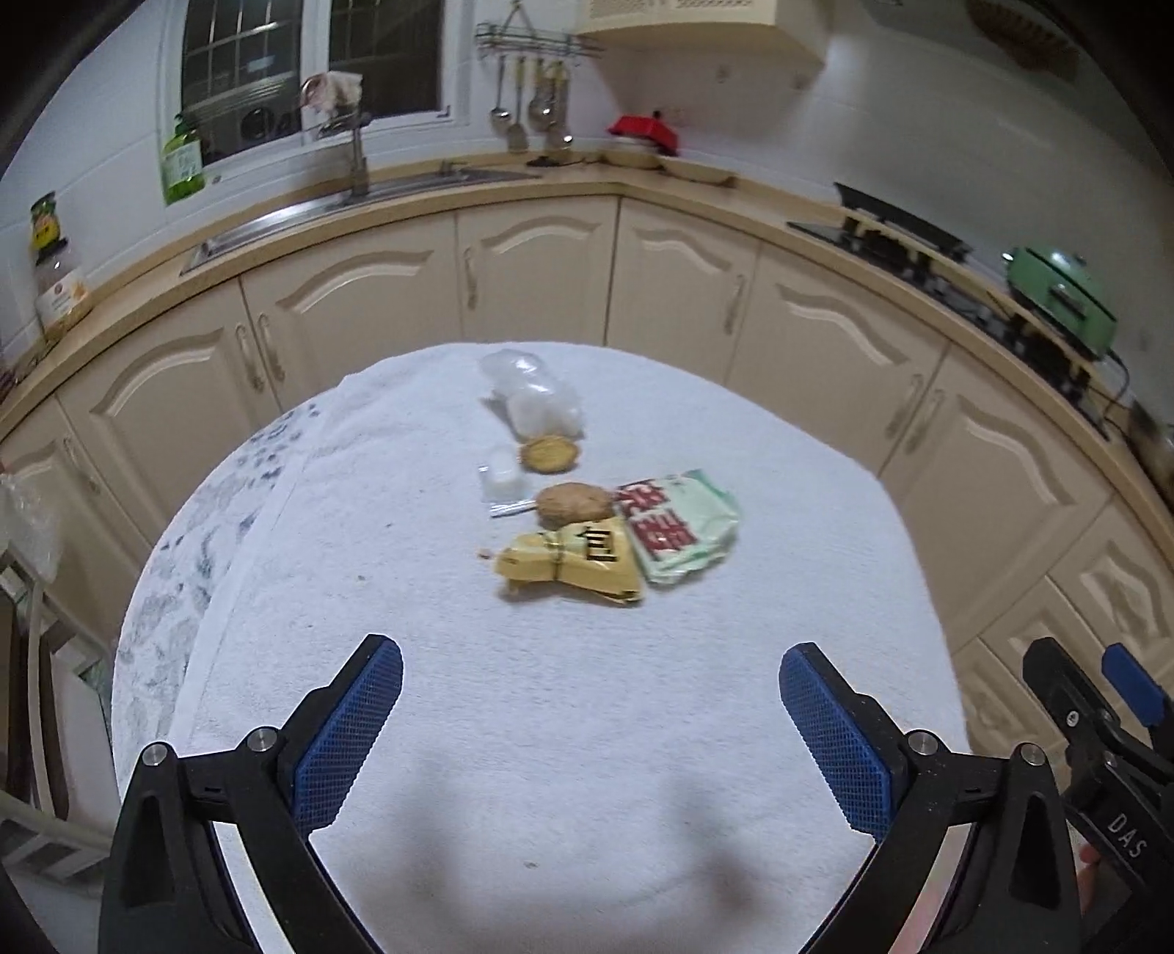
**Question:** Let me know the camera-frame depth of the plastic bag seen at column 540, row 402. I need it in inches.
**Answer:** 13.9

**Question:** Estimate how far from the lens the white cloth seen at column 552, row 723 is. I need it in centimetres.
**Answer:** 21.3

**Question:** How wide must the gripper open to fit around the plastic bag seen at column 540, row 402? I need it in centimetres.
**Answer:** 5.1

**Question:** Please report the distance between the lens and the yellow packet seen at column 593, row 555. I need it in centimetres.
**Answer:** 25.5

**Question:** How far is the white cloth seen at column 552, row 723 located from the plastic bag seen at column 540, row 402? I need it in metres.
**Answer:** 0.238

